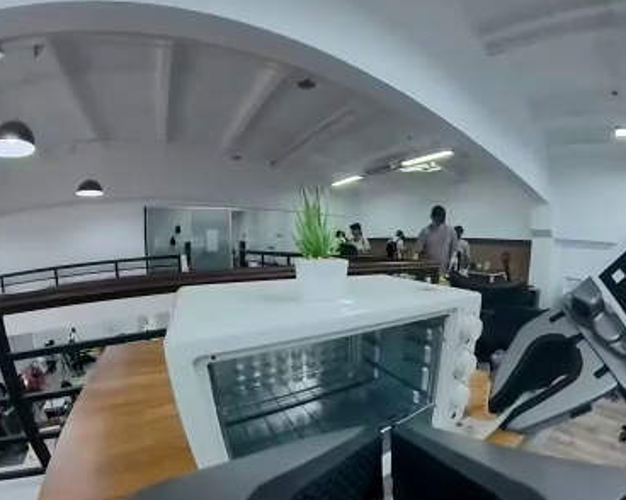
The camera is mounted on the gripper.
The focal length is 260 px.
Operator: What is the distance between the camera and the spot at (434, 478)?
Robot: The depth is 0.06 m.
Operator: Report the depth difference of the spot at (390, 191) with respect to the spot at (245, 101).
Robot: It's 1.79 m farther away.
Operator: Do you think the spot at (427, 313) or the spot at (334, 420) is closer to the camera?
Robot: The spot at (427, 313) is in front.
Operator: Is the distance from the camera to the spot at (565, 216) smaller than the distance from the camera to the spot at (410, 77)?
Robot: nope
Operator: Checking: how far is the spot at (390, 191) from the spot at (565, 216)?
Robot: That's roughly 3.61 m.
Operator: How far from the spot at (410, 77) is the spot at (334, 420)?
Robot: Just about 2.05 m.
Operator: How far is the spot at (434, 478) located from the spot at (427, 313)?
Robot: It comes to 0.26 m.
